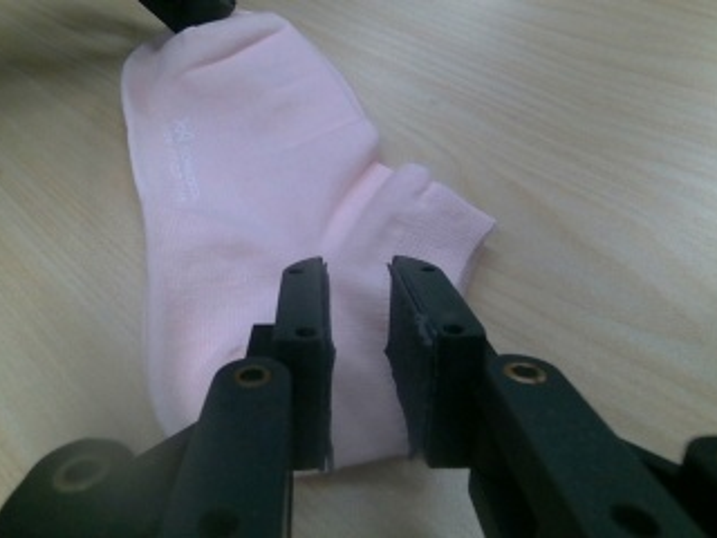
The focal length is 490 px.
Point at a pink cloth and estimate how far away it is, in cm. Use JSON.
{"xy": [267, 189], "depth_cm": 15.3}
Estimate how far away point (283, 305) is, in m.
0.08
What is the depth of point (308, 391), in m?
0.07
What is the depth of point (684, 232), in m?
0.14
